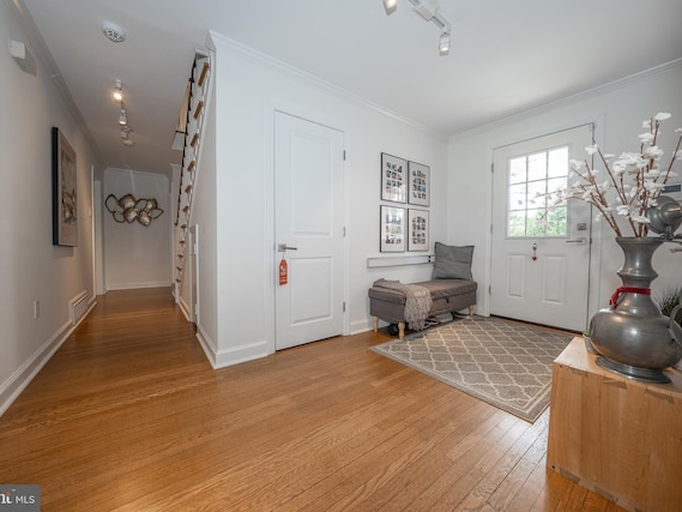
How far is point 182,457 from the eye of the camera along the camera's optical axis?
123 centimetres

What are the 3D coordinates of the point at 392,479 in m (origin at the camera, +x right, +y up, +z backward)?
(0.20, -0.87, -1.13)

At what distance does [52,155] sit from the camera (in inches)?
100

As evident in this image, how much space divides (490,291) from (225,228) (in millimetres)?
3219

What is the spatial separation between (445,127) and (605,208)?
9.48 feet

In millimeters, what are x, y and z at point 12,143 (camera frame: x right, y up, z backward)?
(-2062, 707, -1800)

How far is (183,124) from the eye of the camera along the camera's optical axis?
151 inches

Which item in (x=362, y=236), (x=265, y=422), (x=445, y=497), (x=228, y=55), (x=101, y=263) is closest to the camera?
(x=445, y=497)

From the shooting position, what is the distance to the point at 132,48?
90.3 inches

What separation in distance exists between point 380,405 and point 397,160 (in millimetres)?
2694

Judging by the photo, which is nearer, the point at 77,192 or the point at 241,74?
the point at 241,74

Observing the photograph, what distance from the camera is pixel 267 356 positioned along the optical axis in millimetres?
2367

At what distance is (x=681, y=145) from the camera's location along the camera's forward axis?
238cm

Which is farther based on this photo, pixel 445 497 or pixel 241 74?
pixel 241 74

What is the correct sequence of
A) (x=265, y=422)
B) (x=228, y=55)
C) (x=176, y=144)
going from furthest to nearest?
(x=176, y=144) > (x=228, y=55) > (x=265, y=422)

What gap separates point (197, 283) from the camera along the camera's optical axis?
283cm

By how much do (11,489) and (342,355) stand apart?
5.96 feet

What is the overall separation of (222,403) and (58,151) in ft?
8.97

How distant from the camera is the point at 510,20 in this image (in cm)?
197

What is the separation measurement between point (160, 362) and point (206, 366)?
0.39 m

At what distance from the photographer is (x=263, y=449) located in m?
1.29

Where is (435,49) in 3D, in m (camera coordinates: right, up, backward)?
(0.75, 1.63, -2.28)

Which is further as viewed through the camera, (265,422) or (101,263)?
(101,263)
